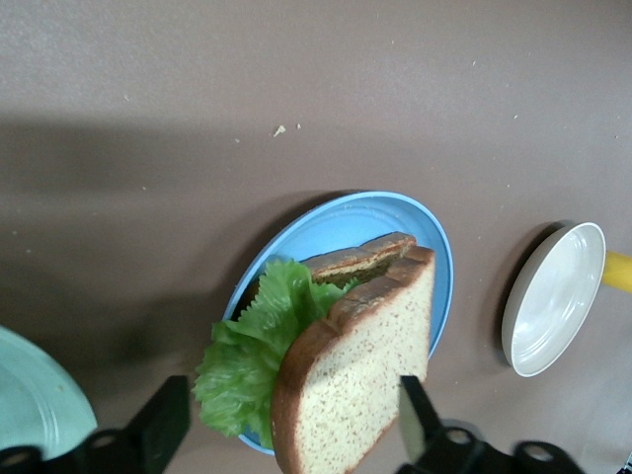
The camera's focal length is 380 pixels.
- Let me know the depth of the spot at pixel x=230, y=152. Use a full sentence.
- The distance from the camera to the spot at pixel x=230, y=152 is 8.2 inches.
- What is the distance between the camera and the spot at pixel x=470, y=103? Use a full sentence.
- The distance between the lens and the spot at pixel x=470, y=103 is 11.9 inches.
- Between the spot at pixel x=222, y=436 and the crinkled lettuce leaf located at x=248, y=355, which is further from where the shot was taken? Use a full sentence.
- Of the crinkled lettuce leaf located at x=248, y=355 and the spot at pixel x=222, y=436, the one farther from the camera is the spot at pixel x=222, y=436.
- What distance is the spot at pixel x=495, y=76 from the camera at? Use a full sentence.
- The scene depth at the spot at pixel x=495, y=76 is 12.2 inches.
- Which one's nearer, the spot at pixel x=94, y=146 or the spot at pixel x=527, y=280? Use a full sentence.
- Of the spot at pixel x=94, y=146 and the spot at pixel x=527, y=280, the lower depth value goes to the spot at pixel x=94, y=146.
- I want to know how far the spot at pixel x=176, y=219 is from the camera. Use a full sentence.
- In camera coordinates, the spot at pixel x=176, y=219 has a depth of 8.0 inches.
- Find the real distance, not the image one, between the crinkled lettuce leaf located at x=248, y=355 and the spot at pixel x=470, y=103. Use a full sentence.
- The distance separating the crinkled lettuce leaf located at x=248, y=355 and the spot at pixel x=470, y=103 is roughly 9.9 inches.
